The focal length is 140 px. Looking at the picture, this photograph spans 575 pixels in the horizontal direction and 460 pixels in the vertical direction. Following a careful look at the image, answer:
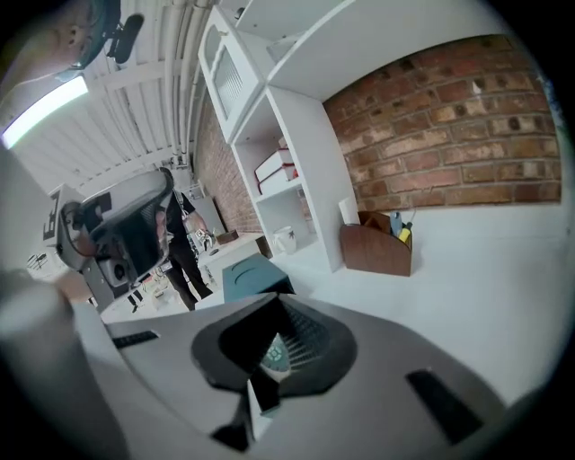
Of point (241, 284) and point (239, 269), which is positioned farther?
point (239, 269)

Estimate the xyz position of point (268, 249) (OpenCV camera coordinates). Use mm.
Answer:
(-105, 199, 1313)

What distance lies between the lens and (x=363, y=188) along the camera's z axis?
18.14 inches

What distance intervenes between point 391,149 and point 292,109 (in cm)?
33.5

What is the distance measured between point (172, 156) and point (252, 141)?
307.8 cm

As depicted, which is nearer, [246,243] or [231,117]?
[231,117]

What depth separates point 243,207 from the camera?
56.79 inches

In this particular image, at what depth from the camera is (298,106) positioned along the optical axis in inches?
11.30

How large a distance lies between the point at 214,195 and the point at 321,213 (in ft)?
7.874

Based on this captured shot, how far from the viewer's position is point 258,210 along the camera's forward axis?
20.52 inches

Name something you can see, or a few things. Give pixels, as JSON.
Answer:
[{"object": "green-faced gadget", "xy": [274, 353]}]

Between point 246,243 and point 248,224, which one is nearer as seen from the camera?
point 246,243

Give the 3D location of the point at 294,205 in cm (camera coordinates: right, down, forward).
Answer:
(7.0, -10.9, 61.4)

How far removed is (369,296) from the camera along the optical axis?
0.736ft

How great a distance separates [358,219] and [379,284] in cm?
16.2

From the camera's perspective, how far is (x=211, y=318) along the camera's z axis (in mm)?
62

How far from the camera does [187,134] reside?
5.375 ft

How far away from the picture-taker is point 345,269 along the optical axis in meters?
0.332
